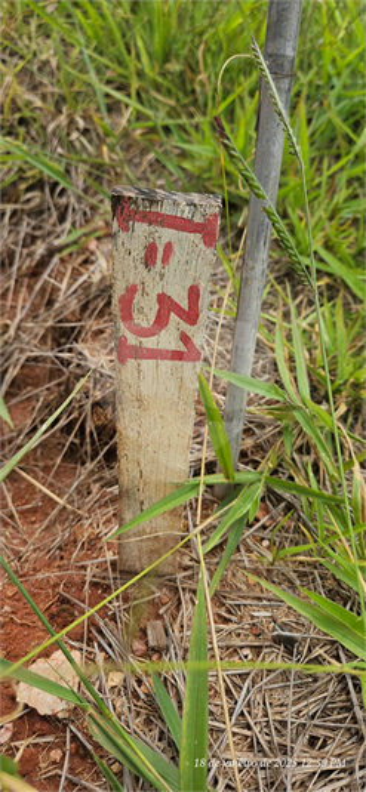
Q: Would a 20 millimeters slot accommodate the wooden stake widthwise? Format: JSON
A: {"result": false}
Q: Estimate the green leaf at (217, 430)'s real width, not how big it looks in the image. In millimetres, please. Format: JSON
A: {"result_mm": 11}
